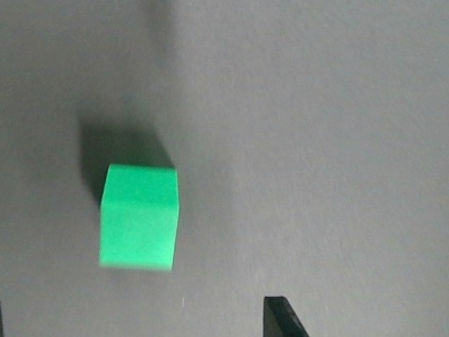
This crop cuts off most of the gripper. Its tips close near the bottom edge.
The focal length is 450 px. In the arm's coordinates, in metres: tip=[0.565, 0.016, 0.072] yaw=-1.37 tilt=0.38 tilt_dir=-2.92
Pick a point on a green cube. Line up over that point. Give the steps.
Green cube: pixel (139, 206)
Going straight down, the gripper lands at: (138, 248)
Gap right in the picture ≈ 0.001 m
Gap up in the picture ≈ 0.022 m
Picture right, in the arm's axes = (cos(yaw), sin(yaw)) = (cos(-1.37), sin(-1.37)) = (0.199, -0.980)
Picture up, in the arm's axes = (-sin(yaw), cos(yaw)) = (0.980, 0.199)
Move = gap right × picture right + gap up × picture up = 0.001 × (0.199, -0.980) + 0.022 × (0.980, 0.199) = (0.022, 0.003) m
New position = tip + move = (0.565, 0.016) + (0.022, 0.003) = (0.587, 0.019) m
Distance to move = √(0.022² + 0.003²) = 0.022 m
Lined up already (within 0.02 m)? 0.022 ≥ 0.02, so no
